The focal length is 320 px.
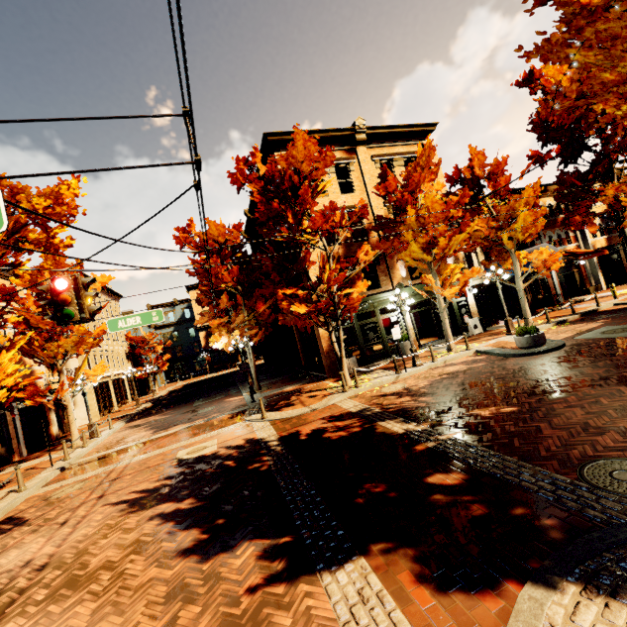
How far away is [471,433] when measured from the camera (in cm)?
679

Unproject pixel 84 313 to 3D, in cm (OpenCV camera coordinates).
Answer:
(-443, 0, 615)

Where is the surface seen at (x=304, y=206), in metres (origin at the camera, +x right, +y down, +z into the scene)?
(-0.32, -3.89, 11.51)

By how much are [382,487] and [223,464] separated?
201 inches

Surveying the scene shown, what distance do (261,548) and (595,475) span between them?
494 cm

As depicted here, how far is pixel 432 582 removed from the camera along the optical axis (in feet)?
11.4

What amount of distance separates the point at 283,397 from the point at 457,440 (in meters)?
10.00

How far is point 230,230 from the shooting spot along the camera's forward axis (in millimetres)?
18780

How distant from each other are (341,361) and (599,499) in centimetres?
1042

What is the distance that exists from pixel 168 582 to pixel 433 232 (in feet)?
49.0

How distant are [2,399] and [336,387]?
38.6ft

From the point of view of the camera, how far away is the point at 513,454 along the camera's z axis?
18.3ft

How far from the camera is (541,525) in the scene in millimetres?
3858

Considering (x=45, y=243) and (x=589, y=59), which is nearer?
(x=589, y=59)

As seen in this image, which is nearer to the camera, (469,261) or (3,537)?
(3,537)

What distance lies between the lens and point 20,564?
6.25 metres

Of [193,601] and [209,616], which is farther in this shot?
[193,601]

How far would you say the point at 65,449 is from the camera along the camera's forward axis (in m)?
14.1

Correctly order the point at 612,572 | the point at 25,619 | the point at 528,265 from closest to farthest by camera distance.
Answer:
1. the point at 612,572
2. the point at 25,619
3. the point at 528,265

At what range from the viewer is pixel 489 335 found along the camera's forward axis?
18077mm

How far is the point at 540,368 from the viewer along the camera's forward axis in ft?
32.7

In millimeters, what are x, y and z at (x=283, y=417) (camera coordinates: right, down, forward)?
(-1120, 3928, 12003)

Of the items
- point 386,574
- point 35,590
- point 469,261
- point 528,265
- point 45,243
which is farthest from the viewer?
point 469,261
